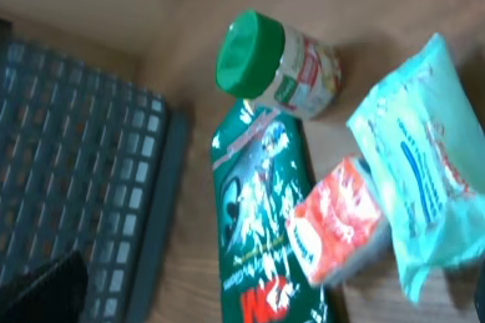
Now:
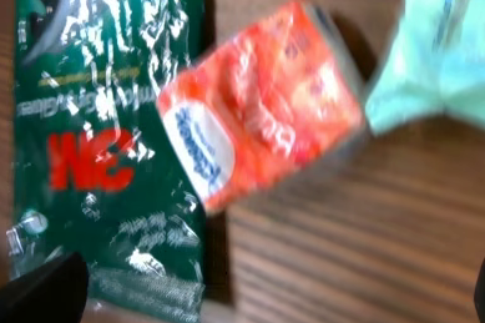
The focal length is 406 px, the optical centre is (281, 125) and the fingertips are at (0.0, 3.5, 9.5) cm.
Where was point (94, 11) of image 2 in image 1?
[256, 211]
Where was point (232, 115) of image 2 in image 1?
[319, 225]
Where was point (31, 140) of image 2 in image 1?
[232, 303]
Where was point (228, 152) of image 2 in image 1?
[318, 245]
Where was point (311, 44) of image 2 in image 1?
[354, 178]
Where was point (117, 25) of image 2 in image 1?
[269, 215]
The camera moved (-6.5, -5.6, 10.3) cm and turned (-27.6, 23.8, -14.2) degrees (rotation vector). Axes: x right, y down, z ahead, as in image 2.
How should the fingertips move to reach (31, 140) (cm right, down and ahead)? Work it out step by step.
Match in image 1: (232, 303)
Lens distortion: small
With the camera's turn undone = (232, 303) rotated by (27.6, -23.8, 14.2) degrees = (28, 66)
Parallax in y = 66 - 140 = -74 px
Pixels from centre = 66 - 125 = -59 px
Depth = (focal length * move down - pixels from centre * move ahead) / parallax = (406 * (-5.6) - (-59) * 10.3) / (-74) = (-2273.6 - (-607.7)) / (-74) = -1665.9 / (-74) = 22.5 cm
Right of the camera = (x - centre x) * depth / focal length = (31 - 281) * 22.5 / 406 = -13.9 cm
Down from the camera = (y - centre y) * depth / focal length = (140 - 125) * 22.5 / 406 = 0.8 cm
From the fingertips = (right, down, depth) - fingertips = (-13.9, 0.8, 22.5) - (0.0, 3.5, 9.5) = (-13.9, -2.7, 13.0) cm
Between the fingers? no
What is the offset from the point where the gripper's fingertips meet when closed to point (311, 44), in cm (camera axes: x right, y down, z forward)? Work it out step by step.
Match in image 1: (354, 178)
Lens distortion: small
With the camera's turn undone = (354, 178) rotated by (27.6, -23.8, 14.2) degrees = (190, -31)
Parallax in x = 190 - 311 = -121 px
Pixels from centre = 190 - 281 = -91 px
Depth = (focal length * move right - pixels from centre * move ahead) / parallax = (406 * (-6.5) - (-91) * 10.3) / (-121) = (-2639 - (-937.3)) / (-121) = -1701.7 / (-121) = 14.1 cm
Right of the camera = (x - centre x) * depth / focal length = (311 - 281) * 14.1 / 406 = 1.0 cm
Down from the camera = (y - centre y) * depth / focal length = (44 - 125) * 14.1 / 406 = -2.8 cm
From the fingertips = (right, down, depth) - fingertips = (1.0, -2.8, 14.1) - (0.0, 3.5, 9.5) = (1.0, -6.3, 4.6) cm
Between the fingers? no
